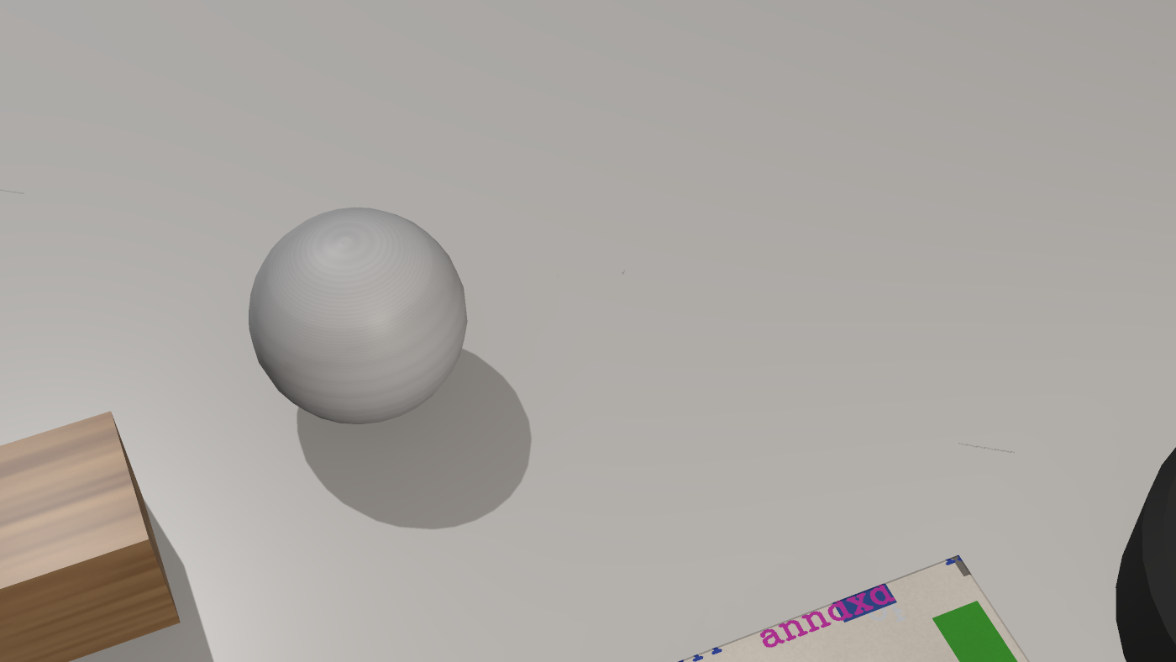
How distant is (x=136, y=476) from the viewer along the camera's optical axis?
0.441 metres

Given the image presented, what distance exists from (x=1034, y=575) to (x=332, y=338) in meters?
0.184

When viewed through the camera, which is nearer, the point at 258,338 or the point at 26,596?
the point at 26,596

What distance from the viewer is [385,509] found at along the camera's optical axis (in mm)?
434

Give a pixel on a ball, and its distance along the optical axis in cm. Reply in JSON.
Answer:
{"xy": [357, 316], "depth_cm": 41.1}

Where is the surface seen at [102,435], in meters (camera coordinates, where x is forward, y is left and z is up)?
(0.404, 0.117, -0.025)

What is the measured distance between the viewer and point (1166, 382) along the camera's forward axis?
458mm

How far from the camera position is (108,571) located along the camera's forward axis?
38.7 centimetres

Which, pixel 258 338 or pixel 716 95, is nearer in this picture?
pixel 258 338

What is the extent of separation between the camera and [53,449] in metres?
0.402

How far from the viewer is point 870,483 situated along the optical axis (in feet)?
1.434

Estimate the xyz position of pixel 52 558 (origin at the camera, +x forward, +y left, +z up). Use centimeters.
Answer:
(38.1, 12.2, -5.2)

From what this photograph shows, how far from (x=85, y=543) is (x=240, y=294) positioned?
4.60 inches

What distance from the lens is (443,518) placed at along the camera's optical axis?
16.99 inches

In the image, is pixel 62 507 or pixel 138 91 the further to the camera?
pixel 138 91

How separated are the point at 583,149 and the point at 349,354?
0.451 feet

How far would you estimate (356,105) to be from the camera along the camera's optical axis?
0.536m

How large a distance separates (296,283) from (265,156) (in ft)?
0.385
